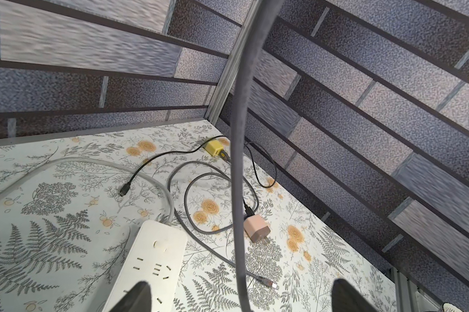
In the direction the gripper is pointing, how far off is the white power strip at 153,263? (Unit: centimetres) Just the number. 15.7
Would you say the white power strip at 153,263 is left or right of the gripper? left
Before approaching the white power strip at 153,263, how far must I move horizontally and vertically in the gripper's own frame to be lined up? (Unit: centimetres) 11.4 left, 17.2 down
